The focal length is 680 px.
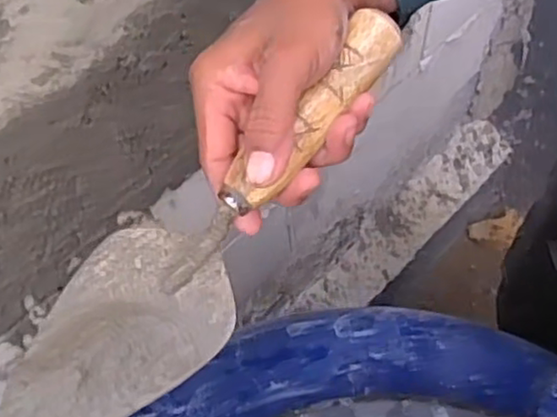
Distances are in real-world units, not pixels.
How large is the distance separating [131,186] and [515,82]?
886 mm

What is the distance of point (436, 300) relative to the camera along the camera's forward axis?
1.49m

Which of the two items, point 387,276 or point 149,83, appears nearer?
point 149,83

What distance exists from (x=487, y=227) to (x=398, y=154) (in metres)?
0.38

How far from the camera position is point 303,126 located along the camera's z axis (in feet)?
1.19

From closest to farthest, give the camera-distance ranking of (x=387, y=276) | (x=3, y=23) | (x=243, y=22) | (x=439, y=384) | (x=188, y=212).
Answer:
(x=243, y=22), (x=3, y=23), (x=439, y=384), (x=188, y=212), (x=387, y=276)

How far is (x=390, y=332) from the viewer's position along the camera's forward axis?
1.833 feet

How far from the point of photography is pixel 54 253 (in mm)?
598

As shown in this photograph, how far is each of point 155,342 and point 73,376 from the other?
0.152 feet

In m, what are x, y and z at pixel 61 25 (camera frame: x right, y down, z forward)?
(-0.145, -0.122, 0.457)

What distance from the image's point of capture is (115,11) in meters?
0.48

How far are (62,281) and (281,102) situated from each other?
1.252 feet

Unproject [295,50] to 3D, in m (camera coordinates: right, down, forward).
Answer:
(0.009, -0.079, 0.340)

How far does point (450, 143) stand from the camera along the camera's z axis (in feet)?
4.41

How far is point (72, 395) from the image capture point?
0.36 m

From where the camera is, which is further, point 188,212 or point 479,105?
point 479,105

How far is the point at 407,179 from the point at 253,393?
830mm

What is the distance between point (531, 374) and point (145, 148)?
37.6 centimetres

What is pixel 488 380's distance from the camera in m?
0.52

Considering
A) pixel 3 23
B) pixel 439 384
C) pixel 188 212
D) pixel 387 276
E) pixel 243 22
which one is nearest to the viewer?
pixel 243 22

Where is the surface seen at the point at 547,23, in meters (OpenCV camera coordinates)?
(0.442, -0.305, 1.111)

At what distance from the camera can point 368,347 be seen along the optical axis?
1.796 feet

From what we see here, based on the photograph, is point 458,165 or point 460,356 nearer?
point 460,356
